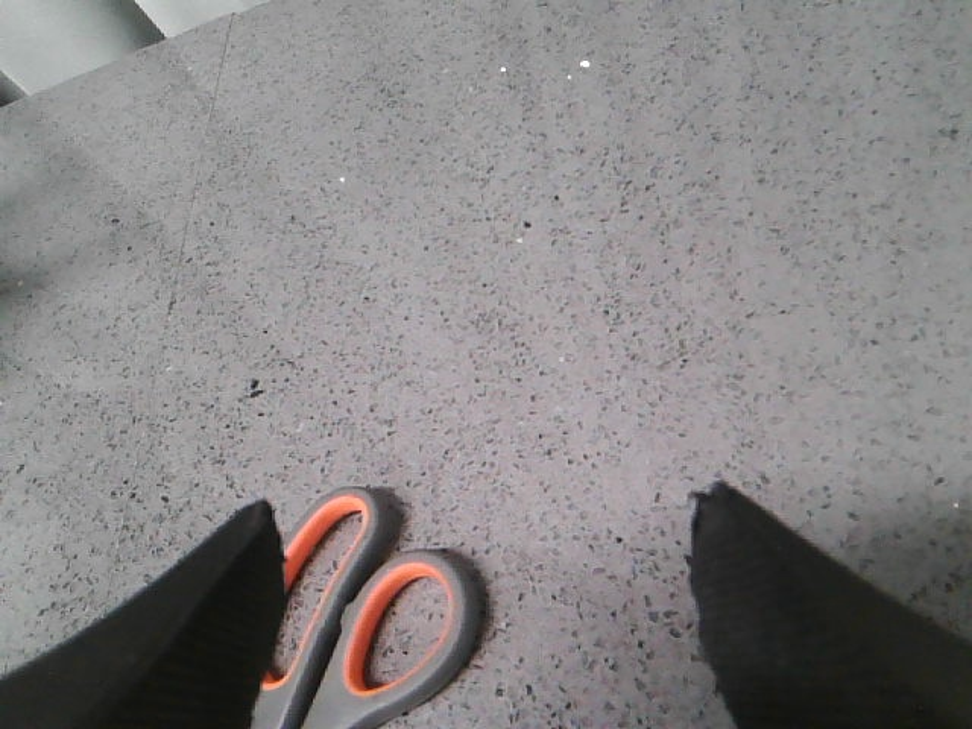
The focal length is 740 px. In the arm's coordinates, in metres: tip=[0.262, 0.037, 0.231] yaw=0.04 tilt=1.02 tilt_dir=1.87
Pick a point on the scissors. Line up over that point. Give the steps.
Scissors: pixel (365, 606)
Going straight down, the gripper lands at: (659, 684)
Offset right in the picture ≈ -0.087 m
Offset up in the picture ≈ 0.028 m
Picture right, in the arm's axes = (cos(yaw), sin(yaw)) = (cos(0.04), sin(0.04)) = (0.999, 0.040)
Picture up, in the arm's axes = (-sin(yaw), cos(yaw)) = (-0.040, 0.999)
Move = offset right × picture right + offset up × picture up = -0.087 × (0.999, 0.040) + 0.028 × (-0.040, 0.999) = (-0.088, 0.024) m
Target = tip + move = (0.262, 0.037) + (-0.088, 0.024) = (0.174, 0.061) m
Length of the move = √((-0.088)² + 0.024²) = 0.091 m
Lined up already (within 0.02 m)? 0.091 ≥ 0.02, so no
